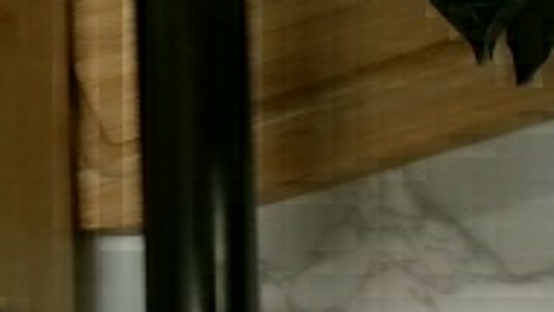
- I need to know if the spot at pixel 354,45 is closer than 33 centimeters to the camera.
= Yes.
- Compute the depth of the spot at pixel 365,188 in camera coordinates. [cm] Digits only.
= 25
- Which object has the greater depth, the spot at pixel 351,255 or the spot at pixel 243,249?
= spot at pixel 351,255
- Tell which is farther away: the spot at pixel 97,295 or the spot at pixel 240,65.
= spot at pixel 97,295
- Q: distance between the spot at pixel 243,249 and the spot at pixel 354,45? [cm] Digits only.
= 9
